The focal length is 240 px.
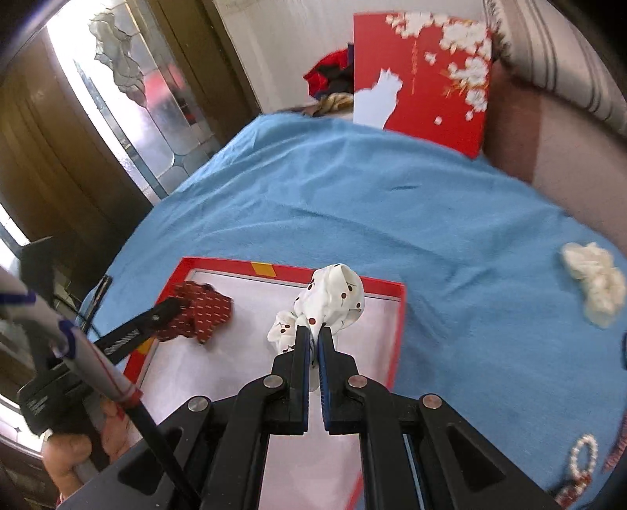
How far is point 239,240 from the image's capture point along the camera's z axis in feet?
1.008

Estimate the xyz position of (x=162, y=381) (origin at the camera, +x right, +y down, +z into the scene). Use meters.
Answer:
(-0.163, 0.122, 0.209)

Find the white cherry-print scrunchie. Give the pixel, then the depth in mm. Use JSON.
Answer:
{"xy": [333, 298], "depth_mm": 115}

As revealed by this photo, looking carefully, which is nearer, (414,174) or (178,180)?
(414,174)

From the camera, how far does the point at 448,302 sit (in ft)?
0.633

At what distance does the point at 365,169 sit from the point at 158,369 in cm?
37.8

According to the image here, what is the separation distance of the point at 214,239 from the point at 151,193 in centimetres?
60.1

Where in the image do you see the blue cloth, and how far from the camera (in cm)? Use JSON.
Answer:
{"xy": [353, 196], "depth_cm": 29.9}

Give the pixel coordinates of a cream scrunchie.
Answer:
(596,286)

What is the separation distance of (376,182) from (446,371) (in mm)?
249

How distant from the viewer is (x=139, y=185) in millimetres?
633

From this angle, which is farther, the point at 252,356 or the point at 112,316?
the point at 112,316

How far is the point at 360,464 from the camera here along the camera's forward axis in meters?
0.134

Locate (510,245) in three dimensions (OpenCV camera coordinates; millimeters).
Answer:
(227, -28, 202)

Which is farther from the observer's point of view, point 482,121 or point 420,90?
point 420,90

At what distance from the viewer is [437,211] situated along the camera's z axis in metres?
0.253

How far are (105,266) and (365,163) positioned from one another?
877mm

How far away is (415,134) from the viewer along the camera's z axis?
31.8cm

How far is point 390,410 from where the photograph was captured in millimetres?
60

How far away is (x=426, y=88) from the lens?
10.05 inches

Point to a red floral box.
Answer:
(423, 75)
